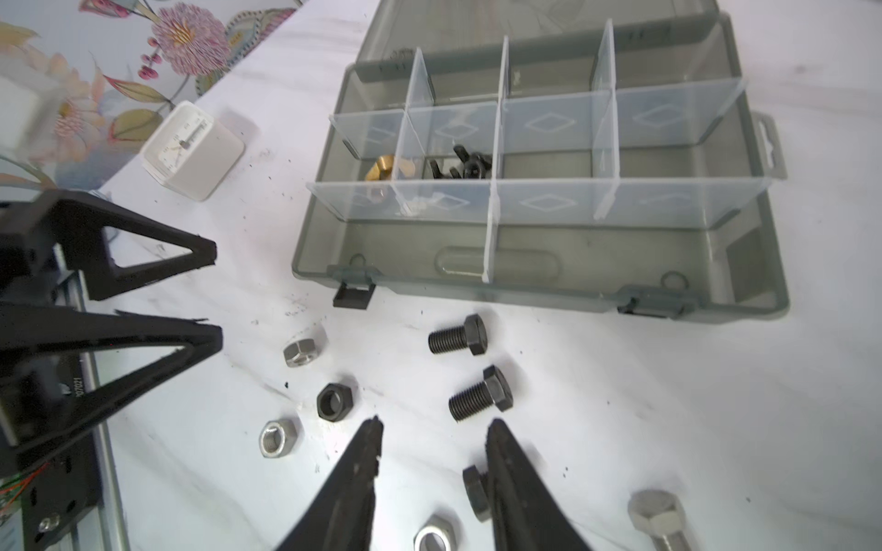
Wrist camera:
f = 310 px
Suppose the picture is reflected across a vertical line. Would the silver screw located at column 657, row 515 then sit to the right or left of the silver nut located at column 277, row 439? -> Left.
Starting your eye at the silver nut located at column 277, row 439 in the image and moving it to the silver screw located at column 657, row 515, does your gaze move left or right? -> Right.
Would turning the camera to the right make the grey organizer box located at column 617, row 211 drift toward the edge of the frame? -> No.
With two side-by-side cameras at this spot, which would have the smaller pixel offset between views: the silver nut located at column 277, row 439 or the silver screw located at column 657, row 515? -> The silver nut.
